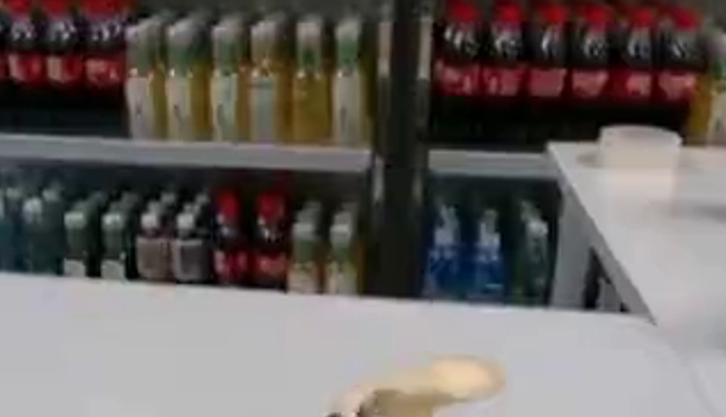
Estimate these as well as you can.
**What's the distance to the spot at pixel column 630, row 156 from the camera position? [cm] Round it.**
101 cm

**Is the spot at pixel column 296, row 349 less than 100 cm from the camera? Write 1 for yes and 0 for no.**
1

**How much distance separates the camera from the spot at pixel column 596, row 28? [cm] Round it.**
129 cm

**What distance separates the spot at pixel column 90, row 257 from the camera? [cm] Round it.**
142 cm

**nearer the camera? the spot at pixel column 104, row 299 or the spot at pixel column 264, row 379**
the spot at pixel column 264, row 379

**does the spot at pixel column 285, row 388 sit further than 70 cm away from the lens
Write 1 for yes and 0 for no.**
0

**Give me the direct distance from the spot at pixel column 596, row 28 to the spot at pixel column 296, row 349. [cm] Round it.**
97 cm

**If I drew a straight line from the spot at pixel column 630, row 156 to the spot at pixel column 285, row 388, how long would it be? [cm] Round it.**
69 cm

